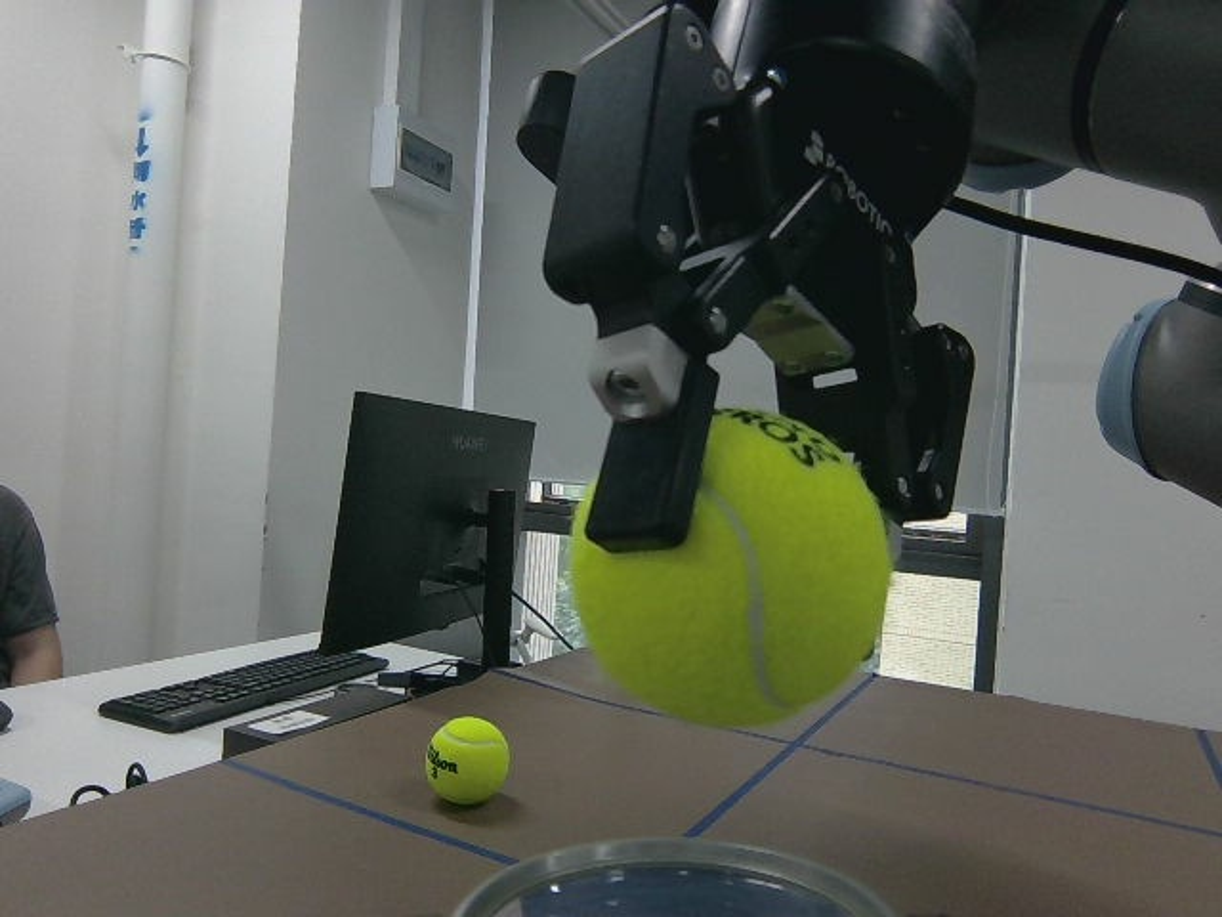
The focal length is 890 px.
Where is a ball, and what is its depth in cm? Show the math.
Pixel: (736, 625)
Endpoints: (598, 658), (869, 493)
Size in the image = √((869 − 598)² + (658 − 493)²) = 317 px
Physical size ≈ 6.4 cm
Depth = focal length × physical size / size in the image = 890 × 6.4 / 317 = 18.0 cm
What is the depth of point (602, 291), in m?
0.170
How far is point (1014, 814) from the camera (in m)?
0.779
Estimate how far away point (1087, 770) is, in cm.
91.4
